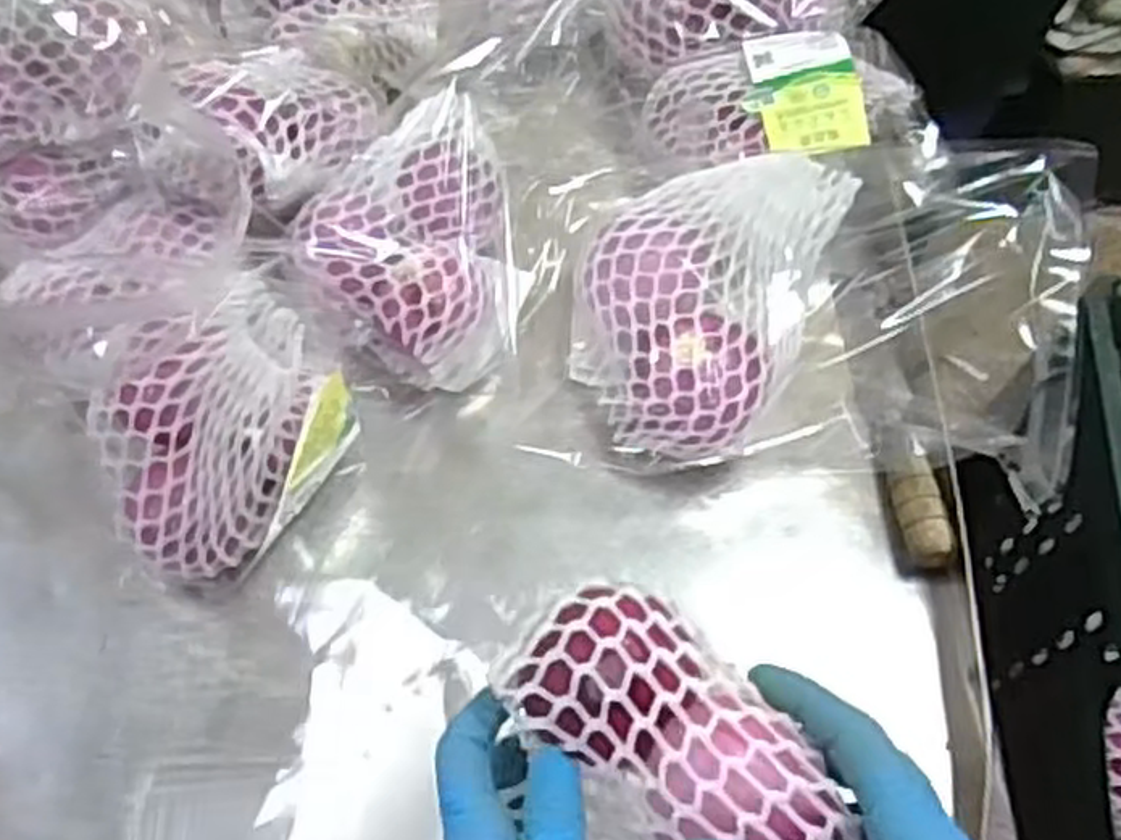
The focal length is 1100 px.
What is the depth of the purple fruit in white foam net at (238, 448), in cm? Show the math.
Edge pixels: (121, 529), (340, 370)
Real span ≈ 14.8 cm
Span in the image = √((340 - 121)² + (529 - 370)²) = 271 px
Depth = focal length · real span / span in the image = 1100 · 14.8 / 271 = 60.1 cm
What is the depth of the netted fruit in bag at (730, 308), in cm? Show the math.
Edge pixels: (715, 166), (715, 458)
Real span ≈ 17.1 cm
Span in the image = 458 - 166 = 292 px
Depth = focal length · real span / span in the image = 1100 · 17.1 / 292 = 64.4 cm
